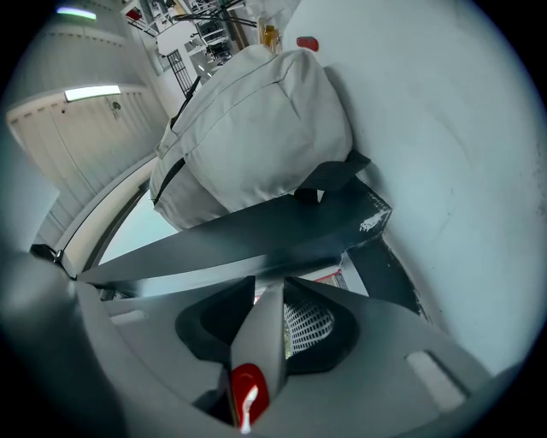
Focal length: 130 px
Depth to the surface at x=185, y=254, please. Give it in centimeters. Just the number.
15.0
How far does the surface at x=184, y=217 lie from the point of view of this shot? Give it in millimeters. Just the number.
204
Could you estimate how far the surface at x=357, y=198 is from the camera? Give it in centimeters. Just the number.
12.9
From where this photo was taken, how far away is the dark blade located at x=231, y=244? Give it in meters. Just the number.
0.141
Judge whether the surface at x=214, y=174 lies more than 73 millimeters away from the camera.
yes
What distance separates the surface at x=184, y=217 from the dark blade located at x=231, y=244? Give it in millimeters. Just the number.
130
